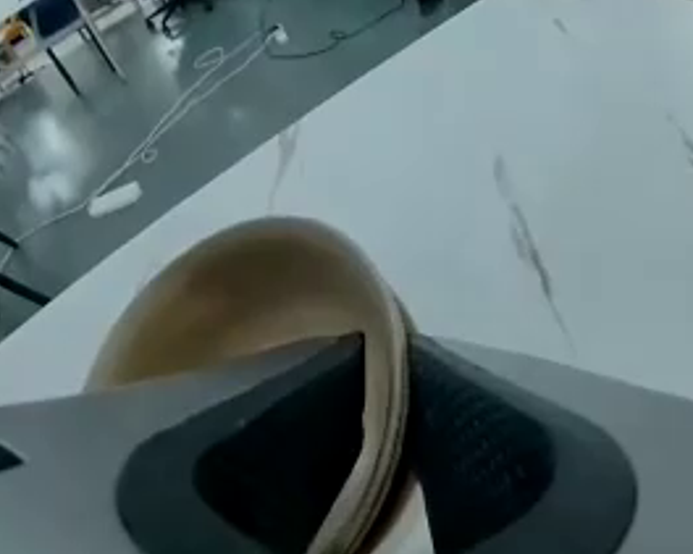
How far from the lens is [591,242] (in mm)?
176

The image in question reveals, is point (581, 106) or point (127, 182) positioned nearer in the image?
point (581, 106)

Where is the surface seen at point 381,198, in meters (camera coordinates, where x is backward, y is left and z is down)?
(-0.226, -0.020, -0.045)

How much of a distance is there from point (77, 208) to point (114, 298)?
6.068ft

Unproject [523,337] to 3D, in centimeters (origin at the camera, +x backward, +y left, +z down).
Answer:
(-16.7, -7.5, 2.9)

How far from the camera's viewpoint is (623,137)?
0.650 feet

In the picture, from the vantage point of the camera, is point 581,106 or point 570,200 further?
point 581,106

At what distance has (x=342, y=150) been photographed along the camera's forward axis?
0.837 feet

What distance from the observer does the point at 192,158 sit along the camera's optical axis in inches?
64.02

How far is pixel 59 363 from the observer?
0.741ft

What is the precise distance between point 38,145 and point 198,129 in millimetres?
1379

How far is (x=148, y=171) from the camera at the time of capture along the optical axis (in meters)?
1.68

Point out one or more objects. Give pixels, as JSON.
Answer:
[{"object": "bowl", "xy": [240, 308]}]

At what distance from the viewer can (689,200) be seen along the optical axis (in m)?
0.17

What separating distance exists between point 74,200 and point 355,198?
6.589 ft

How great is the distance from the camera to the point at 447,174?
0.728 feet

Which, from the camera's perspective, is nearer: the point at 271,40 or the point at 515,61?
the point at 515,61

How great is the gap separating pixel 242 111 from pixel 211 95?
313 millimetres
